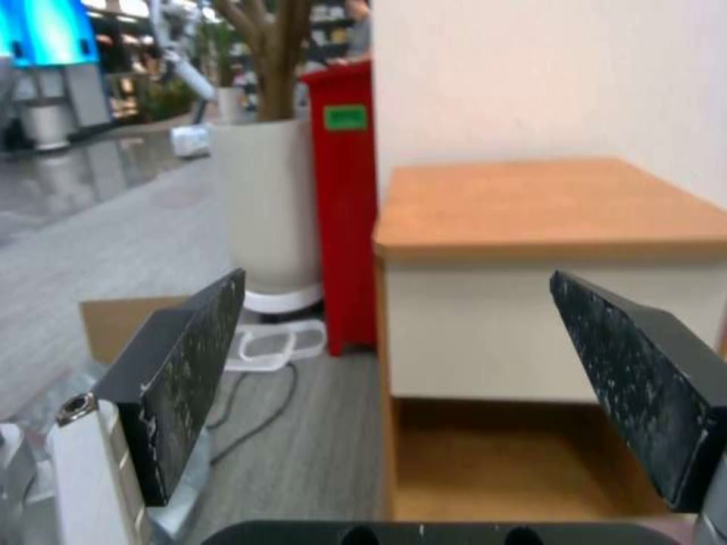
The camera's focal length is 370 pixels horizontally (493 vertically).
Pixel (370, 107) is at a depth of 84.3 centimetres.
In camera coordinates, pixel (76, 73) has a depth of 484.8 centimetres.
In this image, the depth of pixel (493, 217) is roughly 44.5 centimetres.
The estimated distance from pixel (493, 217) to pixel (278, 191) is 69.8 centimetres.
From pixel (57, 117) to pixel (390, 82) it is 559.2 centimetres.
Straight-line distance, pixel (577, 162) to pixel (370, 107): 43.4 centimetres.
